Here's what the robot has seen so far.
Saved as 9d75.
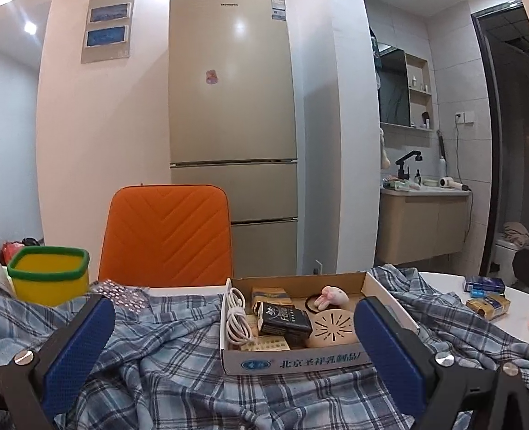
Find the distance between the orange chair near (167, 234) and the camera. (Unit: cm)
69cm
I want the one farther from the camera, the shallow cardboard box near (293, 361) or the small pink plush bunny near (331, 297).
The small pink plush bunny
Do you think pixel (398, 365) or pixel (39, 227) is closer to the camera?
Pixel (398, 365)
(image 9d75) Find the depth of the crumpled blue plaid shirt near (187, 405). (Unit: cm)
22cm
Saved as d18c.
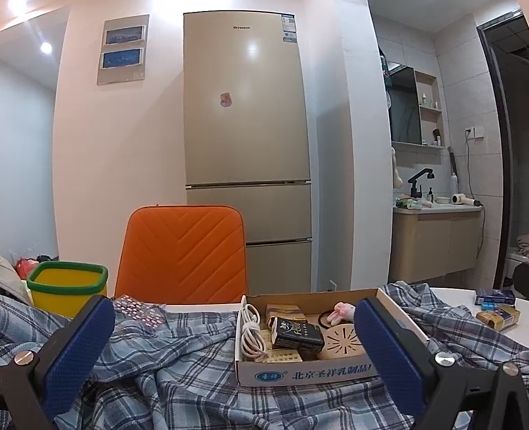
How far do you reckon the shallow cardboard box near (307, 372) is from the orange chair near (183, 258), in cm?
51cm
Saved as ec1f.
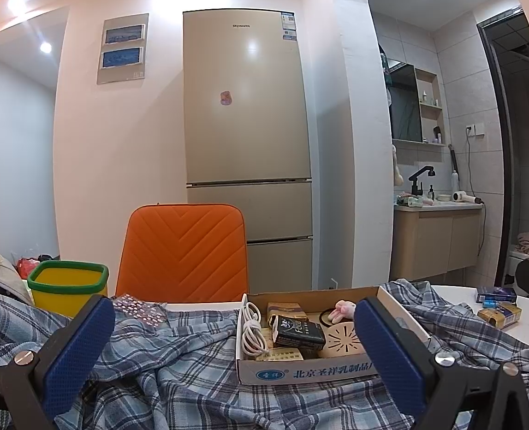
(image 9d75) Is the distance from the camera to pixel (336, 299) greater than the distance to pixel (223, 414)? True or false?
True
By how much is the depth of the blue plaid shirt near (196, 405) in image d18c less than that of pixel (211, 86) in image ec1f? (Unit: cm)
83cm
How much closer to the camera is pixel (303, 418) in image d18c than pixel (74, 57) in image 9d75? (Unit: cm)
102cm
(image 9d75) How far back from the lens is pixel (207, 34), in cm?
97cm
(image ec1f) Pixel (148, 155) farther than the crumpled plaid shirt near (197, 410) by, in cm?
128cm
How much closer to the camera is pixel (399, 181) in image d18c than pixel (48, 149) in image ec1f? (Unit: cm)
134cm
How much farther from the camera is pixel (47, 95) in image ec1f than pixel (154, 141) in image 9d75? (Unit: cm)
109cm
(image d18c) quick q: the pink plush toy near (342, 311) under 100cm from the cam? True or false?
True
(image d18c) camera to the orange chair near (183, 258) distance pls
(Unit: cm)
71cm
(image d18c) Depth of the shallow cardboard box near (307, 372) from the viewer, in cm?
28cm
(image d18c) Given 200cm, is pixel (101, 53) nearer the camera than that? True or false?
True
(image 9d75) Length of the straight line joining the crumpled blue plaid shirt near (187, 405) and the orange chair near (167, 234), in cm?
52cm
